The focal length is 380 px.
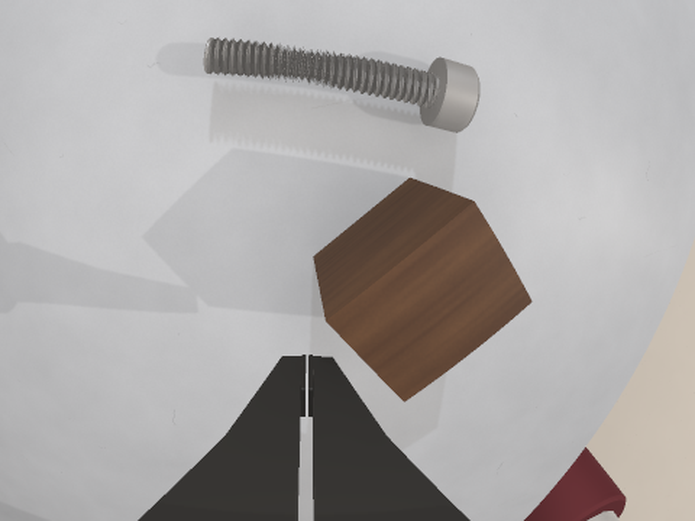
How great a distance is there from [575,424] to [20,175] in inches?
12.02

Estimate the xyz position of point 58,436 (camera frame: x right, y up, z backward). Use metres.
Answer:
(-0.148, -0.093, -0.145)

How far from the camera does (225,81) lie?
0.112 metres

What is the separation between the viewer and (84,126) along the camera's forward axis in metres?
0.107

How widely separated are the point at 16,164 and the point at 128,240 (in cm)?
5.9

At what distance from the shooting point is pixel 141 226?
122 mm

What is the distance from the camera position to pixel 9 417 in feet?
0.452

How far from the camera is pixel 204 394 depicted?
14.6cm

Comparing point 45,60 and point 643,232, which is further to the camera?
point 643,232

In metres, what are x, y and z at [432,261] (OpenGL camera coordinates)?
(0.019, 0.000, -0.087)

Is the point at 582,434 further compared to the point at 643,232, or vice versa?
the point at 582,434

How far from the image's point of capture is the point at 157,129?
113 mm

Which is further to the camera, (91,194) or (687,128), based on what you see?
(687,128)

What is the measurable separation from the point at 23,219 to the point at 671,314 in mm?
634

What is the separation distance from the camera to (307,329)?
0.469 ft

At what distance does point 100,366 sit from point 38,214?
2.73 inches

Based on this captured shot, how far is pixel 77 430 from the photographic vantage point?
14.5 centimetres
